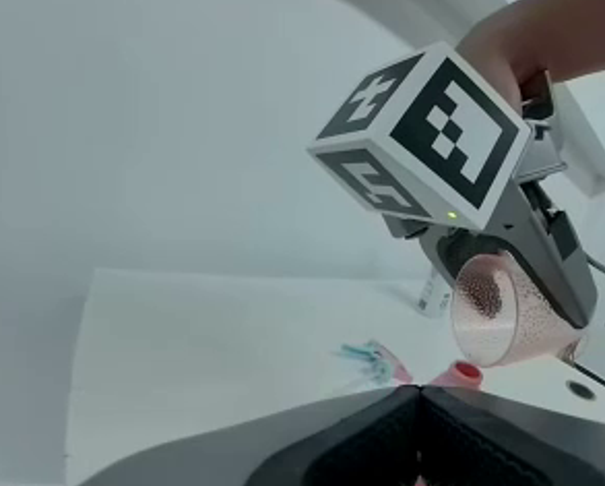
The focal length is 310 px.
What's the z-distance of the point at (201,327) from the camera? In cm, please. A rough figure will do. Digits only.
43

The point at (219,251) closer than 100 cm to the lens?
yes

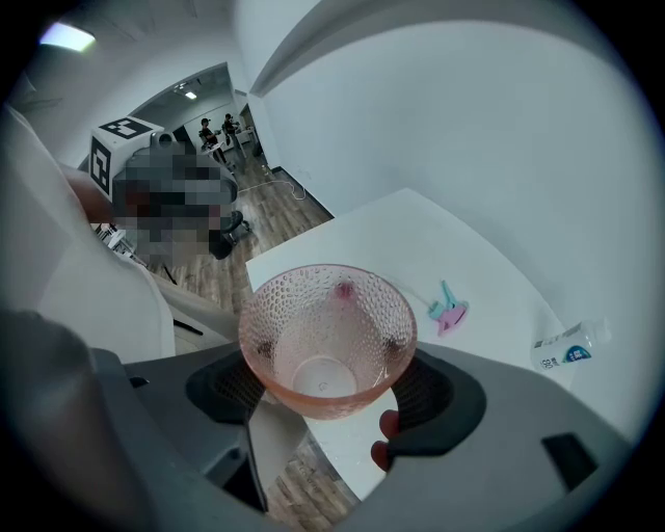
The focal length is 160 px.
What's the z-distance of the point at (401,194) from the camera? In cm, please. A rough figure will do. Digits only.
50

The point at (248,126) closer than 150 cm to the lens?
no

